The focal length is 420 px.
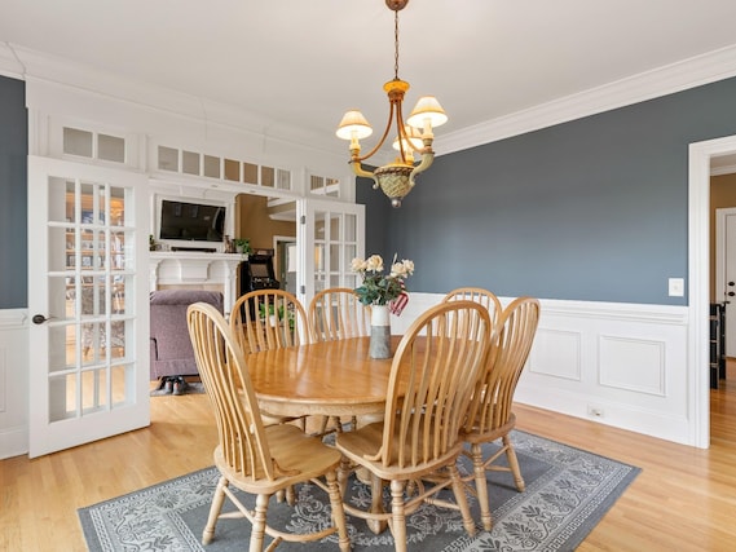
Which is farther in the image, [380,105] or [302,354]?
[380,105]

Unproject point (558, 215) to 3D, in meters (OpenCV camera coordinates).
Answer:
(1.64, -0.53, 3.66)

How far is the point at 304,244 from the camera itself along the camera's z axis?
4.18m

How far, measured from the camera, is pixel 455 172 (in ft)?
14.5

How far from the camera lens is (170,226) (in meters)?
6.57

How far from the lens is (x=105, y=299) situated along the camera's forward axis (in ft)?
9.63

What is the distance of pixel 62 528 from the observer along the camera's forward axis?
6.20 feet

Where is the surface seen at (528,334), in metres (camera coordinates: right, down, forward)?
(0.80, 0.29, 2.12)

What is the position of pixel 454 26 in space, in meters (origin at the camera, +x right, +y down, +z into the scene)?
(0.49, -1.43, 2.40)

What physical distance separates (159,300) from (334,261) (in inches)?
69.8

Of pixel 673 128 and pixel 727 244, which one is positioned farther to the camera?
pixel 727 244

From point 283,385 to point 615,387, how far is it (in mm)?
2821

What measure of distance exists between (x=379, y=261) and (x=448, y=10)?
55.1 inches

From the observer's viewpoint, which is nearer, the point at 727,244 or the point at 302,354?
the point at 302,354

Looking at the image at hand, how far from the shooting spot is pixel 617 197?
10.9ft

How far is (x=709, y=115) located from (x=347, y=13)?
8.37 feet

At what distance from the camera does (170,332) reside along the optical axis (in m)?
3.90

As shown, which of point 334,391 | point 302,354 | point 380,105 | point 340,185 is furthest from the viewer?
point 340,185

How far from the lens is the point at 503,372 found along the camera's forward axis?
2.01 meters

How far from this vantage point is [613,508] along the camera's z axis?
2155 mm

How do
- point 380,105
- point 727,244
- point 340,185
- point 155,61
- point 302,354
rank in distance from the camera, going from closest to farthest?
point 302,354 → point 155,61 → point 380,105 → point 340,185 → point 727,244

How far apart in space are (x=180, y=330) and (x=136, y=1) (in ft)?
8.90

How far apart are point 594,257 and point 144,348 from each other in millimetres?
3618
